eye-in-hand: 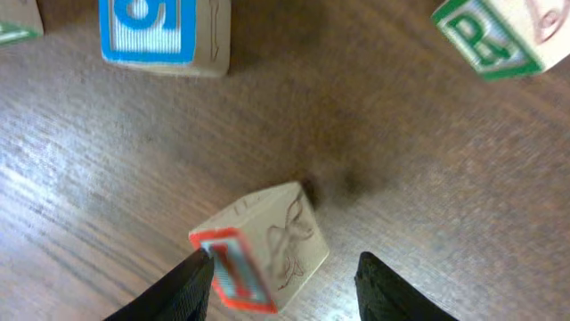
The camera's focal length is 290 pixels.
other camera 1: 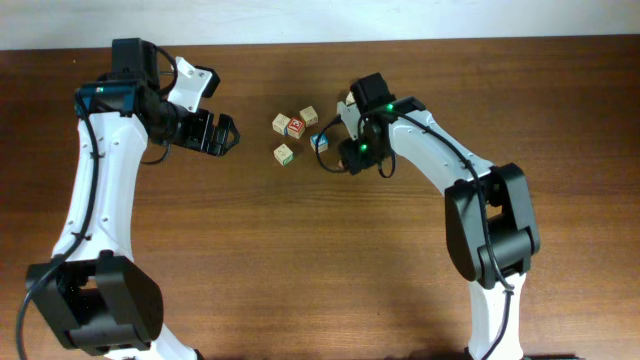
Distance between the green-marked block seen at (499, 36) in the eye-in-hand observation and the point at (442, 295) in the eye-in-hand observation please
96 mm or so.

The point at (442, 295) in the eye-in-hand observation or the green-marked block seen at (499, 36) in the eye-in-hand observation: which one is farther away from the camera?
The point at (442, 295) in the eye-in-hand observation is further.

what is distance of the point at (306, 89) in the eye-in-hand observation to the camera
Approximately 109 mm.

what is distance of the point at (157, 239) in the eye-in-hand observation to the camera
I'd say 130 mm.

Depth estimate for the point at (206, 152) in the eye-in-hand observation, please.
Looks like 119 mm.

